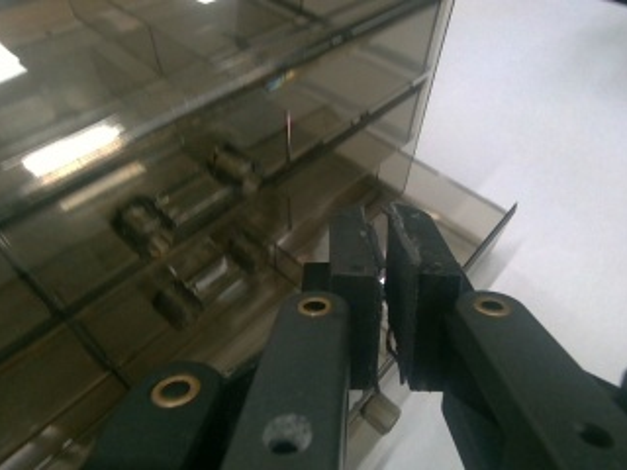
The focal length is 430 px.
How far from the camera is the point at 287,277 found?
0.184 metres

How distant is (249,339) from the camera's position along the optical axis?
16.7 cm

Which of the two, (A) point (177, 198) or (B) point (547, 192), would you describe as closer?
(A) point (177, 198)

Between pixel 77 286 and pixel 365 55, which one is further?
pixel 365 55

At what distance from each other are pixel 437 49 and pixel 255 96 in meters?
0.093

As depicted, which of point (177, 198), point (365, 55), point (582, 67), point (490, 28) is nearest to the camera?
point (177, 198)

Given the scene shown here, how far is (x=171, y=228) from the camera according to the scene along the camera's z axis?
0.300ft

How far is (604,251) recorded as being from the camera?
0.200 metres

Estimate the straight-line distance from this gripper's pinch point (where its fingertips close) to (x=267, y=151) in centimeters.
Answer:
4.2

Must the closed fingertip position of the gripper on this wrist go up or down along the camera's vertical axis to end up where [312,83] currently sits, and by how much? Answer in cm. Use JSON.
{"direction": "up", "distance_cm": 4.9}

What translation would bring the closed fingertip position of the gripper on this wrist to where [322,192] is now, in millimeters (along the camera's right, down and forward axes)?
(-12, -23, 42)

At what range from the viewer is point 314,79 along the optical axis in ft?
0.386

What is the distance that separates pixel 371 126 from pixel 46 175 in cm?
10.7

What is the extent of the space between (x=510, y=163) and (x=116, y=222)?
218 mm

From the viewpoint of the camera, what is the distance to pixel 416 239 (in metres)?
0.084

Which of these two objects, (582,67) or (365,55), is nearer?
(365,55)

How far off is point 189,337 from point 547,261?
0.164 m

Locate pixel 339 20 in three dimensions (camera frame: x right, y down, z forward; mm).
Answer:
(8, -61, 120)

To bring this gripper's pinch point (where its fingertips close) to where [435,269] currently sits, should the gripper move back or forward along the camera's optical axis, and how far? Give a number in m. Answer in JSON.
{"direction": "back", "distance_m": 0.038}

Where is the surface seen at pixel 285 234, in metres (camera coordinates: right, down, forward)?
(-0.010, 0.000, 0.150)

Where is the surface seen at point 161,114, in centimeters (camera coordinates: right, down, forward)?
(-3.2, -2.5, 9.0)

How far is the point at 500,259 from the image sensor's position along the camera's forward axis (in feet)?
0.644

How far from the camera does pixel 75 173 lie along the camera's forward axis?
3.19 inches

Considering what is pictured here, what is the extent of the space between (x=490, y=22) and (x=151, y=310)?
372 millimetres

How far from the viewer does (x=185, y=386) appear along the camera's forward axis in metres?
0.061

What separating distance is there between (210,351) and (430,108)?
204 mm

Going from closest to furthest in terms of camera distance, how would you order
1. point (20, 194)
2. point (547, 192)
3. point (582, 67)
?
point (20, 194)
point (547, 192)
point (582, 67)
